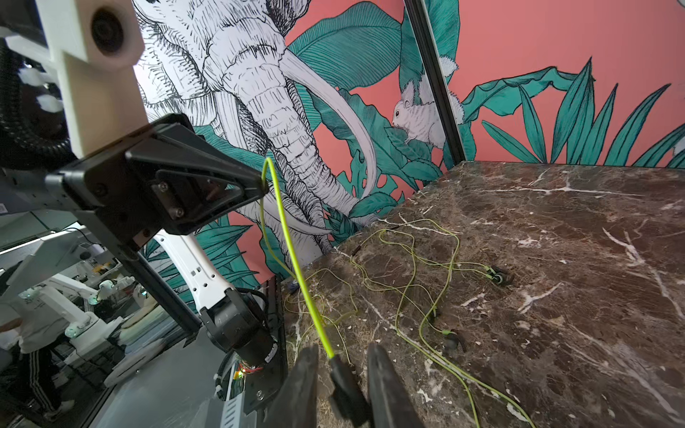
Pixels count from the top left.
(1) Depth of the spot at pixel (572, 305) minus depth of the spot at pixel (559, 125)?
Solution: -237 millimetres
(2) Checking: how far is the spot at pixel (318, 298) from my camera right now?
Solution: 562 millimetres
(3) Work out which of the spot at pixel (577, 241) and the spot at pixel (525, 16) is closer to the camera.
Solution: the spot at pixel (577, 241)
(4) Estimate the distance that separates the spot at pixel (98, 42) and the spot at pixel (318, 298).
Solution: 514 millimetres
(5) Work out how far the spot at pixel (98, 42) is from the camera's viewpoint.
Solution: 123 millimetres
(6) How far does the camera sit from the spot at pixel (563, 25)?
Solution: 451 millimetres
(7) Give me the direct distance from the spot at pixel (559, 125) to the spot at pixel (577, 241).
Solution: 313 millimetres
